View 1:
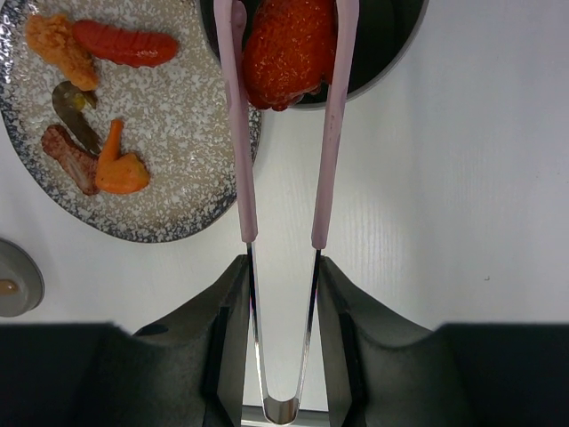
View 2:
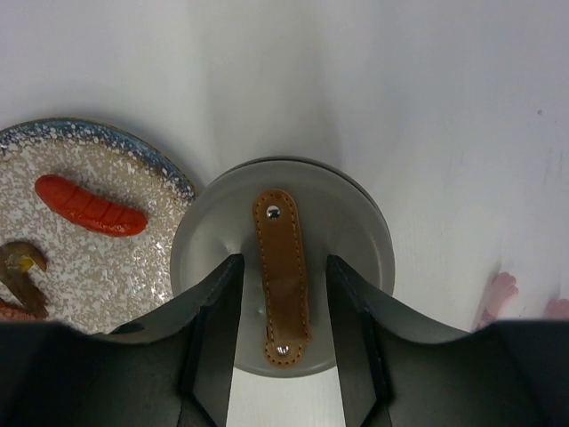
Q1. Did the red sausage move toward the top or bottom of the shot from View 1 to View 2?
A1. Bottom

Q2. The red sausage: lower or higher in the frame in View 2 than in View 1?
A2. Lower

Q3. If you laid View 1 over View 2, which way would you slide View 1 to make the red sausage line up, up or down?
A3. Down

